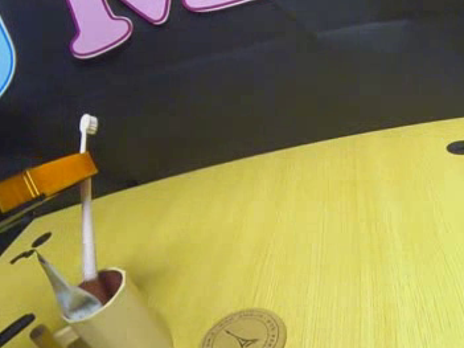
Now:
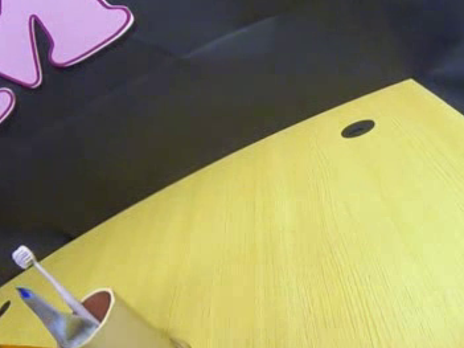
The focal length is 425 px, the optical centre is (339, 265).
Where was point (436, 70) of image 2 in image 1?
out of view
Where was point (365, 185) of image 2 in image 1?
out of view
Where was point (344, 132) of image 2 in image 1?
[449, 148]
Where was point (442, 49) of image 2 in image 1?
out of view
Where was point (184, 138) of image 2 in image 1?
[287, 114]
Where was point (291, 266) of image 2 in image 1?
[396, 260]
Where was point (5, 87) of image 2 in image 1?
[126, 17]
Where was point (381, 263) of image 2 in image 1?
out of view
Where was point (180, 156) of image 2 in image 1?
[277, 131]
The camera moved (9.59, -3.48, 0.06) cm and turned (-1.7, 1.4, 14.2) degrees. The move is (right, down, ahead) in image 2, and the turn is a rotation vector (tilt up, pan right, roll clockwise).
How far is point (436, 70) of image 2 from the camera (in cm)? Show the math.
In image 1: out of view, so can't triangulate
Depth ≈ 69.4 cm
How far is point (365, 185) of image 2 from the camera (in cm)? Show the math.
In image 1: out of view, so can't triangulate
Depth ≈ 51.1 cm
